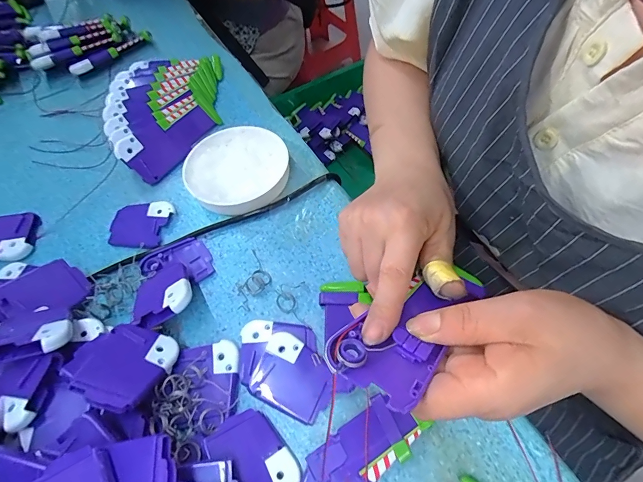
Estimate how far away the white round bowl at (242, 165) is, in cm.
37.6
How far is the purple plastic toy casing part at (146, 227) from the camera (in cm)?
36.5
